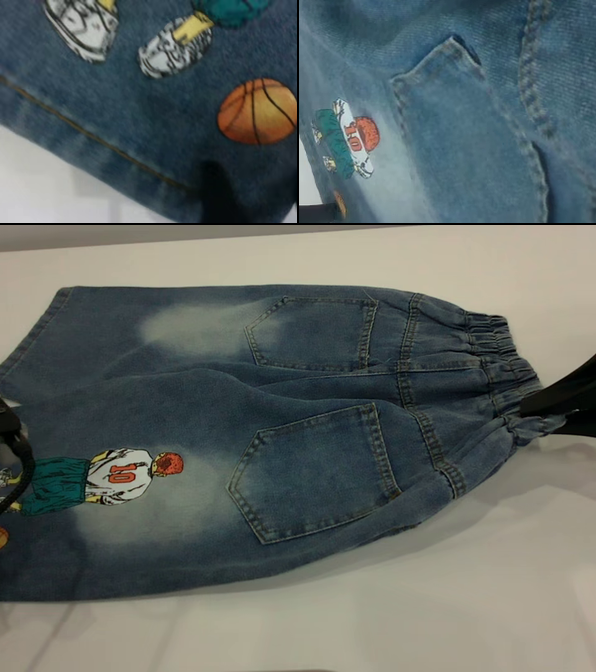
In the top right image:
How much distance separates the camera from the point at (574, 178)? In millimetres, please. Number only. 214
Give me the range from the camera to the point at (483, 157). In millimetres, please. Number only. 262
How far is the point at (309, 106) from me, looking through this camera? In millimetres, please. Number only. 481
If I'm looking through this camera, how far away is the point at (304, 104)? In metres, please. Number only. 0.49
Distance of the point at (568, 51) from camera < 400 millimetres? yes
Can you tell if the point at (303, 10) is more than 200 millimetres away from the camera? yes
